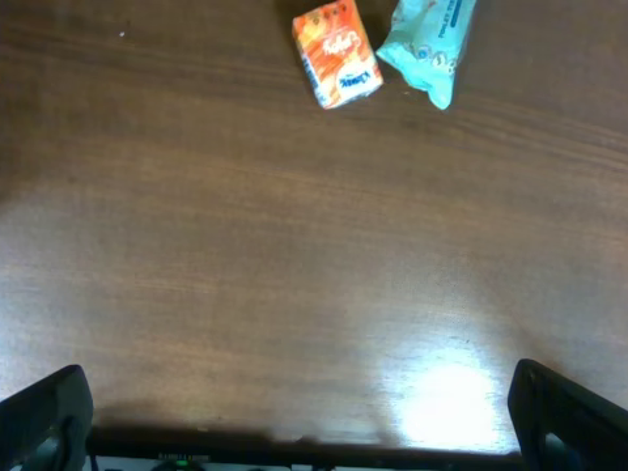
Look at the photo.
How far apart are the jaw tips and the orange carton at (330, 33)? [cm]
31.4 centimeters from the fingertips.
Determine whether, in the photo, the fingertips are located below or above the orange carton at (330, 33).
The fingertips appear below the orange carton at (330, 33) in the photo.
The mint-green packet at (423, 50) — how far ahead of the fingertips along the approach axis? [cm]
Approx. 29.8 centimeters.
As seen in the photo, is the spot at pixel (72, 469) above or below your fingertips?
The spot at pixel (72, 469) appears below the fingertips in the photo.
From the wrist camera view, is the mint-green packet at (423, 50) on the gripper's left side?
No
